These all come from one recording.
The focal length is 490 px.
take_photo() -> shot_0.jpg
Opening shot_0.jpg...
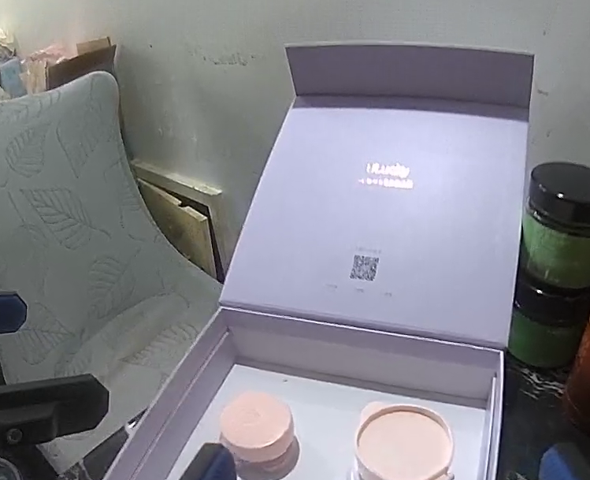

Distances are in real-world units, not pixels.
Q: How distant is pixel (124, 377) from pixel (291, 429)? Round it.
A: about 59 cm
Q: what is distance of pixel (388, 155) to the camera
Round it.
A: about 41 cm
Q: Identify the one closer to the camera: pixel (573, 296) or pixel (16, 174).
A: pixel (573, 296)
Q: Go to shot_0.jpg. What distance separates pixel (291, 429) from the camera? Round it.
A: about 31 cm
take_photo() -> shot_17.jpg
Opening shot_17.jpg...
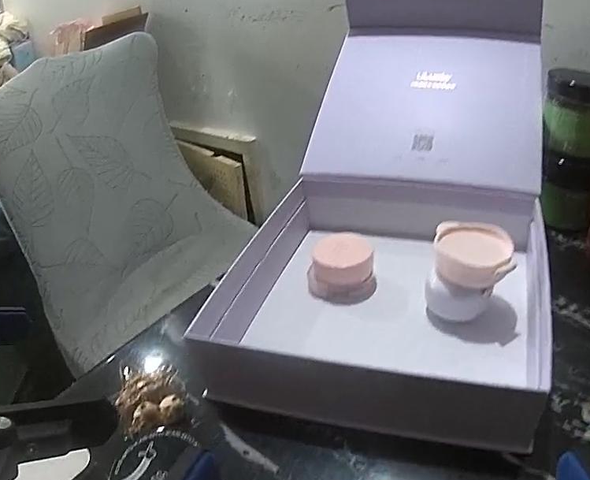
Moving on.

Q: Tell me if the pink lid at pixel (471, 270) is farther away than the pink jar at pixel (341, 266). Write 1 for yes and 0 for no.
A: 0
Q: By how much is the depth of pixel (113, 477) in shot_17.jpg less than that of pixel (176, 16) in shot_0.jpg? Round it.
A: 57 cm
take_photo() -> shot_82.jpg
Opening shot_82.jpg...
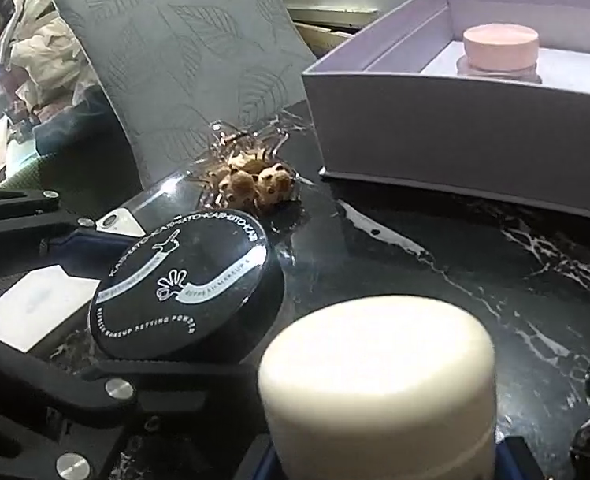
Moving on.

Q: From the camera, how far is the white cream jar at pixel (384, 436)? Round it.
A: about 9 cm
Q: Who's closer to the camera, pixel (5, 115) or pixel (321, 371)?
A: pixel (321, 371)
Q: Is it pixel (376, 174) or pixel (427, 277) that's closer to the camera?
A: pixel (427, 277)
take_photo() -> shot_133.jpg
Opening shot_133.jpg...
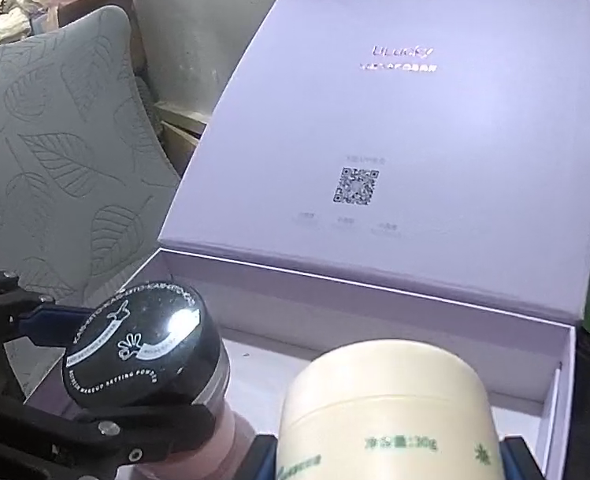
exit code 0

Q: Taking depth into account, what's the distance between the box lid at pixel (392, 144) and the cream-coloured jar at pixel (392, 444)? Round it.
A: about 18 cm
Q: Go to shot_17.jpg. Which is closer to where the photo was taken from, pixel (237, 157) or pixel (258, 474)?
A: pixel (258, 474)
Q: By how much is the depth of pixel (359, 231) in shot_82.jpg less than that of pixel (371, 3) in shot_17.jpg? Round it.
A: 31 cm
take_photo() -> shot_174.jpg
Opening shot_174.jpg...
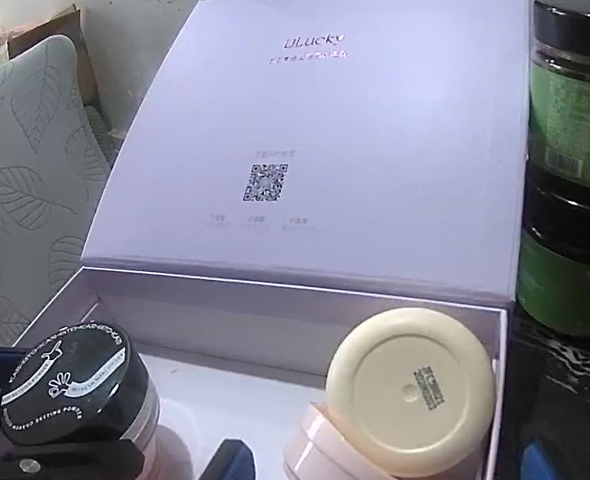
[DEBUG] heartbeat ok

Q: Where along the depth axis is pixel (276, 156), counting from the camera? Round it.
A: about 23 cm
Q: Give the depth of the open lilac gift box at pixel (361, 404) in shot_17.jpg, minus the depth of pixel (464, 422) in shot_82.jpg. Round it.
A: 19 cm
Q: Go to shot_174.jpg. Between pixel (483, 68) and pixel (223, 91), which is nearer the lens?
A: pixel (483, 68)
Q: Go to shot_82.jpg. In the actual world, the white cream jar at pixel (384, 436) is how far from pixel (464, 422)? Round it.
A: about 2 cm
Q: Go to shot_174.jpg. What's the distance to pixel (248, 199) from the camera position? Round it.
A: about 22 cm
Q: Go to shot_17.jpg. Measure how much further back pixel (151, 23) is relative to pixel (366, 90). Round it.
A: about 63 cm
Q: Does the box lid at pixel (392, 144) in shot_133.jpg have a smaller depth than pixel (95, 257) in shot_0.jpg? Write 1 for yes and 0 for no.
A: 1
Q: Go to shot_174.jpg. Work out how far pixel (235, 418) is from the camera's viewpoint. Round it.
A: about 22 cm
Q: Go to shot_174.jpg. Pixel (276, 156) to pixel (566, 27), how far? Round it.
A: about 14 cm
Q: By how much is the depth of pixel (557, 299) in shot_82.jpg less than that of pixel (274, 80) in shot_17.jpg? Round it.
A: 74 cm
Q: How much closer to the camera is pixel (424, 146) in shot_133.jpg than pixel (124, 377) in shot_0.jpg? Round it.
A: 58 cm
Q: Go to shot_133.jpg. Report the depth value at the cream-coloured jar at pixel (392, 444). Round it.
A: about 8 cm
